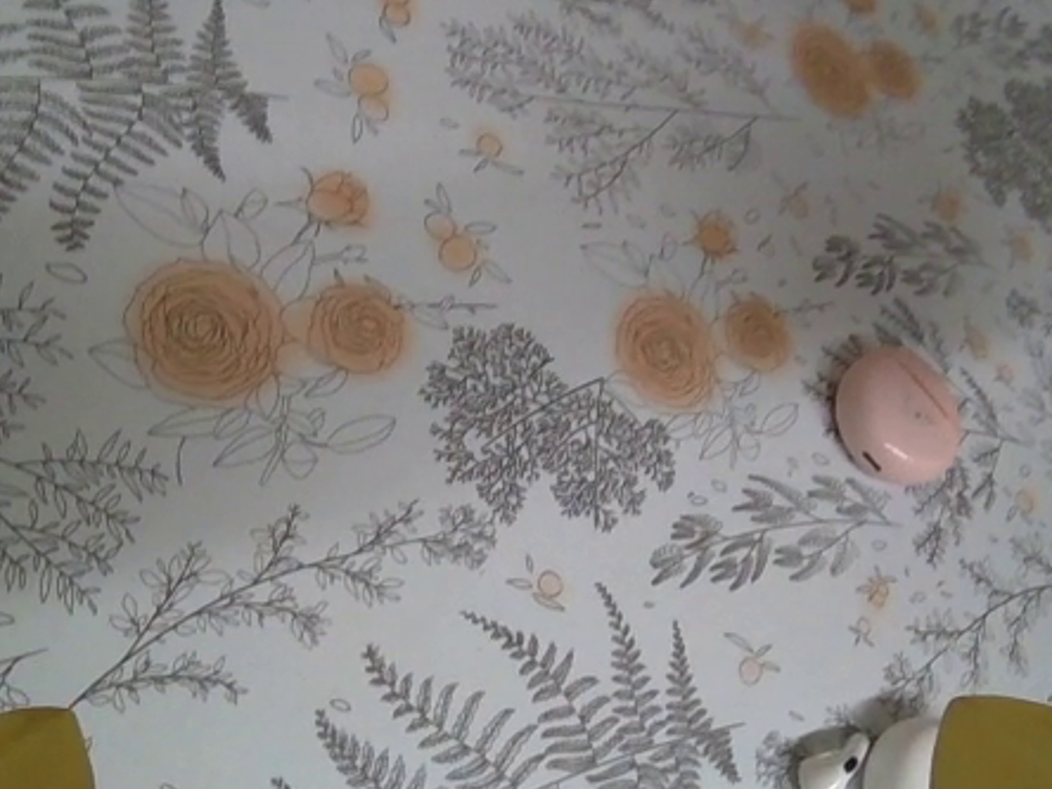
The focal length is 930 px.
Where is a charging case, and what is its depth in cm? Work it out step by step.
Pixel: (901, 418)
Endpoints: (848, 367), (948, 467)
Size in pixels = √((948 − 848)² + (467 − 367)²) = 141 px
Physical size ≈ 4.9 cm
Depth = focal length × physical size / size in pixels = 930 × 4.9 / 141 = 32.3 cm
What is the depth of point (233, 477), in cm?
23.3
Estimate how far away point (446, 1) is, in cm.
30.9
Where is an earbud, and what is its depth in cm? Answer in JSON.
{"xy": [830, 768], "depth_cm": 27.2}
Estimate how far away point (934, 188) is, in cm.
39.9
